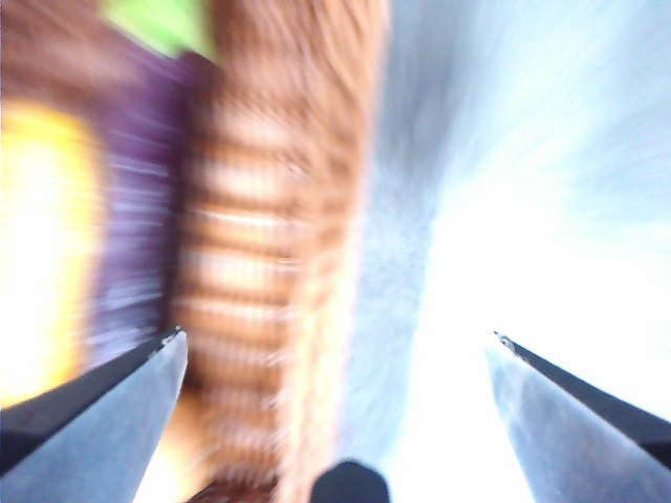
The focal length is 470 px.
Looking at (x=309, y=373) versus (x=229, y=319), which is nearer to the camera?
(x=309, y=373)

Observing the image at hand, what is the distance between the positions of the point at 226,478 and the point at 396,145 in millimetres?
184

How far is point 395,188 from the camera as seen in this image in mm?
221

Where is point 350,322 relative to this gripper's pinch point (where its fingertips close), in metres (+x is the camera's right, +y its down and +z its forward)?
(0.004, 0.011, 0.107)

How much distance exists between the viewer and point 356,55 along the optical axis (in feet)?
0.647

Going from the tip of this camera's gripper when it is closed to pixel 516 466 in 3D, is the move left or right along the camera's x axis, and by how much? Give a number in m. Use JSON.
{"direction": "right", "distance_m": 0.020}

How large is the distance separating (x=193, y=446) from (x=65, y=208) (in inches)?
7.01

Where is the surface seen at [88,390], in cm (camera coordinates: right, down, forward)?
(-3.9, 2.2, 7.3)

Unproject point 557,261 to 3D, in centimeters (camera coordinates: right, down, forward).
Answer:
(9.6, 0.5, 21.3)

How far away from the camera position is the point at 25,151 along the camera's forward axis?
193mm

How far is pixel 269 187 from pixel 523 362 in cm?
13.6

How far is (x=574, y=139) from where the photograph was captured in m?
0.201

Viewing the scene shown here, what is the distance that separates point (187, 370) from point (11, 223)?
0.096 meters

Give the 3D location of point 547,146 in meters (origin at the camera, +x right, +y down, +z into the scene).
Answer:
(0.088, -0.045, 0.204)

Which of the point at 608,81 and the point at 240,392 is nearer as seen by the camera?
the point at 608,81

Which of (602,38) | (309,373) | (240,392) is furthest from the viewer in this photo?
(240,392)

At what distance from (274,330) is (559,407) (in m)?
0.148

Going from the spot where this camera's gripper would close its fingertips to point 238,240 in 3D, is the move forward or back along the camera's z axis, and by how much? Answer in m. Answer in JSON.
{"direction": "forward", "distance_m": 0.075}

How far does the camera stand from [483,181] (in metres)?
0.213

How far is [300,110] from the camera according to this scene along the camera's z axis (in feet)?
0.640

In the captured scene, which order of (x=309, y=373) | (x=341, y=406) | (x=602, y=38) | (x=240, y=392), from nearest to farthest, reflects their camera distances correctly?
(x=309, y=373) → (x=602, y=38) → (x=240, y=392) → (x=341, y=406)

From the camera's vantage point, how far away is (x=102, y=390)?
0.073 m

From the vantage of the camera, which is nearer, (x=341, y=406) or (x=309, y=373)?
(x=309, y=373)

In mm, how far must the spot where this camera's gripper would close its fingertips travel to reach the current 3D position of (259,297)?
86

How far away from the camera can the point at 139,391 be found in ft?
0.274

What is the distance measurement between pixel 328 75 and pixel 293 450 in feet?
0.502

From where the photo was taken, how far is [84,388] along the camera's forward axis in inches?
2.92
